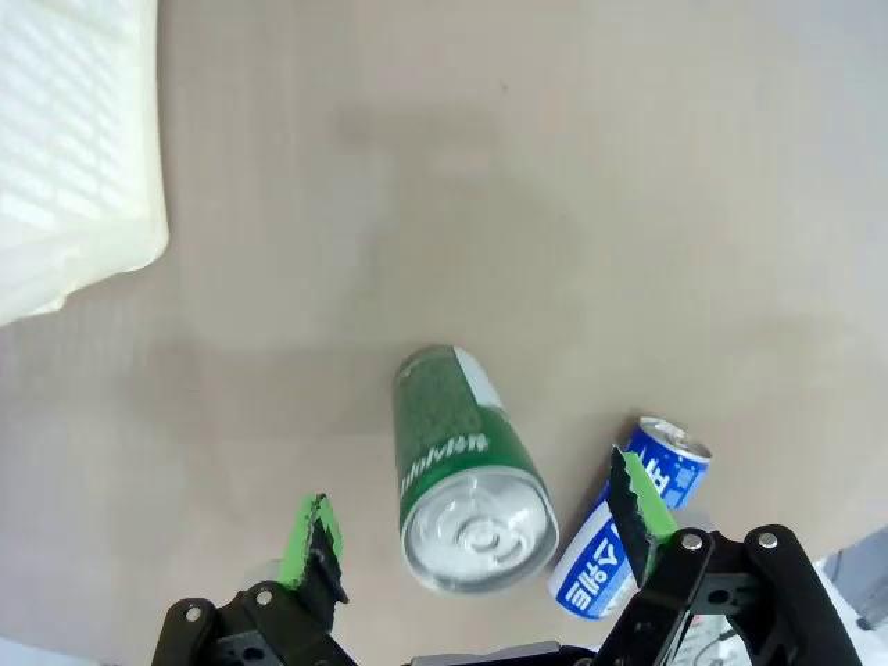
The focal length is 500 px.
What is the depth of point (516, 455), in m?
0.160
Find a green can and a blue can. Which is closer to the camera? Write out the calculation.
Green can: pixel (465, 479), depth: about 14.6 cm
Blue can: pixel (593, 564), depth: about 28.3 cm
Comparison: 14.6 < 28.3
Closer to the camera: green can
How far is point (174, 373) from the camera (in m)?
0.253
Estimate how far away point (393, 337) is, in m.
0.264
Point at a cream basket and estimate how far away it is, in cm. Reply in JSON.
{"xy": [74, 154], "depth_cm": 14.0}
